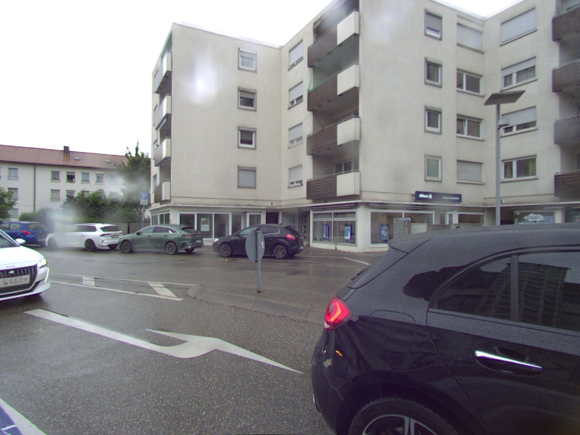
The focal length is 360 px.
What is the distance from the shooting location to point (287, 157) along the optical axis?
26084 millimetres

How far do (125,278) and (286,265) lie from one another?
574 centimetres

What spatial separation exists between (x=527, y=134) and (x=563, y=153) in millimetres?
2113

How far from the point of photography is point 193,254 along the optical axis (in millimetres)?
17486

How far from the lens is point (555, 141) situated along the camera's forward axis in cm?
2039

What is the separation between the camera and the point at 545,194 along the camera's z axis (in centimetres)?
2105

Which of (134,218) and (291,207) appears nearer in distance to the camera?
(291,207)

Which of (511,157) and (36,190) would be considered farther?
(36,190)

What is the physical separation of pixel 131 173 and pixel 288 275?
3181cm

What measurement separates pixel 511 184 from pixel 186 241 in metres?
19.2

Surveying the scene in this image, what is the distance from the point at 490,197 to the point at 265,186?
14.7 m

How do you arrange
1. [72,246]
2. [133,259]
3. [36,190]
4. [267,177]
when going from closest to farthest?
1. [133,259]
2. [72,246]
3. [267,177]
4. [36,190]

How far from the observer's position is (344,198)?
20392 millimetres

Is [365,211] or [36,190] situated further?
[36,190]

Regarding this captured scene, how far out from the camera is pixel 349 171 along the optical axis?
23620mm

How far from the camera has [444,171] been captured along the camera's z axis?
22.1m

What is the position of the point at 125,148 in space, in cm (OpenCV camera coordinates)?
(-1710, -700, 3660)

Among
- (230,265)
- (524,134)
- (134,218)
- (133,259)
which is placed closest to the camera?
(230,265)

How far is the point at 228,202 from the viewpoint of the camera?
24.9 m

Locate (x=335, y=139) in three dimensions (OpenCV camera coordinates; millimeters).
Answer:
(2538, -4300, 20618)

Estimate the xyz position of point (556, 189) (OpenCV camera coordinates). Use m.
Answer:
(14.36, -1.48, 20.59)

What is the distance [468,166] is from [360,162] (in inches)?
277

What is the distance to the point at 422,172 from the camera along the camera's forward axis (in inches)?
834
